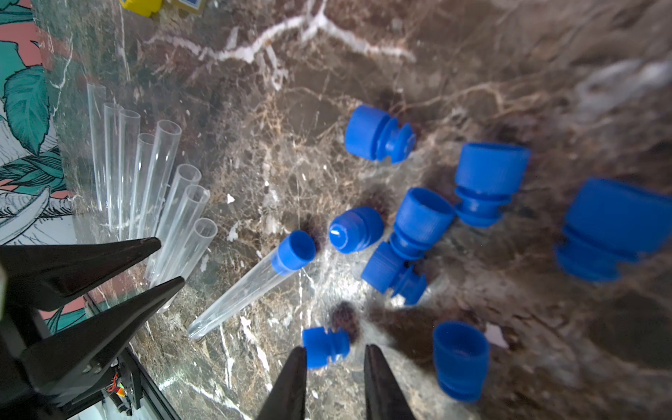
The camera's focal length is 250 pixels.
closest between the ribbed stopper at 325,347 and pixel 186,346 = ribbed stopper at 325,347
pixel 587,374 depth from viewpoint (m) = 0.067
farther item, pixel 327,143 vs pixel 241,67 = pixel 241,67
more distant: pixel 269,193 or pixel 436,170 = pixel 269,193
